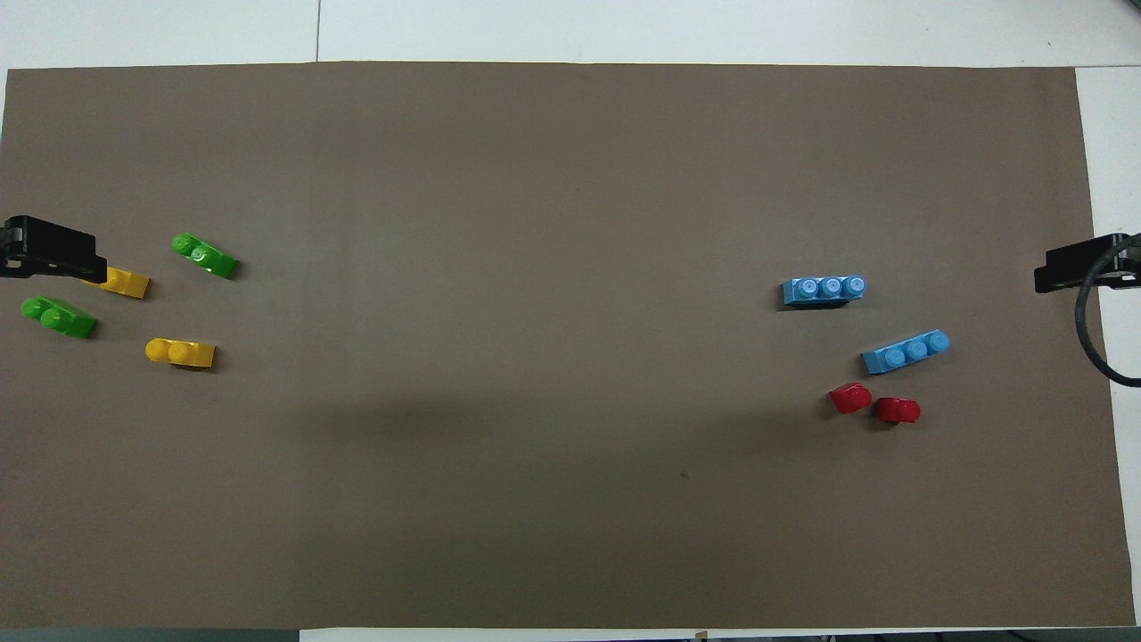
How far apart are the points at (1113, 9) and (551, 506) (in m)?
1.109
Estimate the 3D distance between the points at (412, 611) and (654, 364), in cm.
46.4
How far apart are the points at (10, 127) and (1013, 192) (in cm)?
147.6
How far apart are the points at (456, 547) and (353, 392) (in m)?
0.254
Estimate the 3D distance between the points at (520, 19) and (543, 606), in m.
0.840
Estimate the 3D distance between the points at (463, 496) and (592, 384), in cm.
23.2
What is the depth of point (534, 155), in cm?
88.7
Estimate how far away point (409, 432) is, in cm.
84.4
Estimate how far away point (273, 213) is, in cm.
87.7
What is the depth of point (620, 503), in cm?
83.2
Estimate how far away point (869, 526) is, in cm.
82.4
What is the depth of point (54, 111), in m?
0.906
